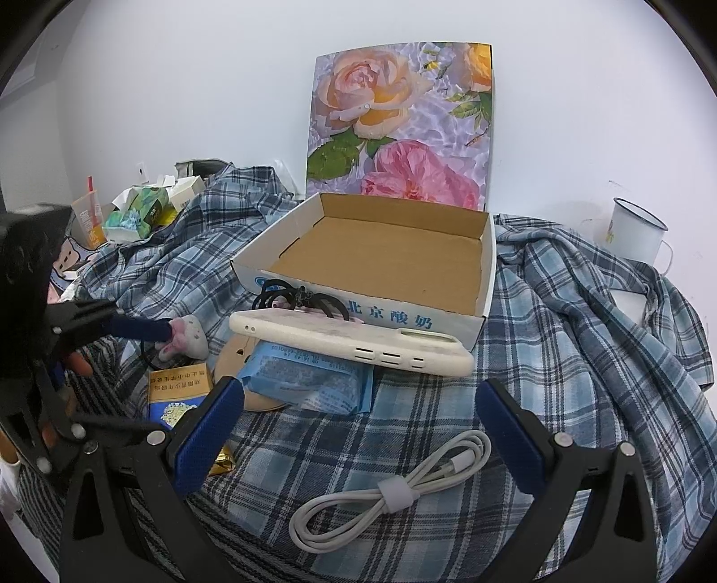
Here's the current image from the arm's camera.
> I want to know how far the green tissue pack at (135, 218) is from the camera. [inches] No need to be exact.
15
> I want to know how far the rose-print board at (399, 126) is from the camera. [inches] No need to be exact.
14
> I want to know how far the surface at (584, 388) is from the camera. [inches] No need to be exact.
6
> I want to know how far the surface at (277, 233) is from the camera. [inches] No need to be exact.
12
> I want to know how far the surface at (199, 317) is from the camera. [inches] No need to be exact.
10
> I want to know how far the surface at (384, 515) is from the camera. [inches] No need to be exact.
4
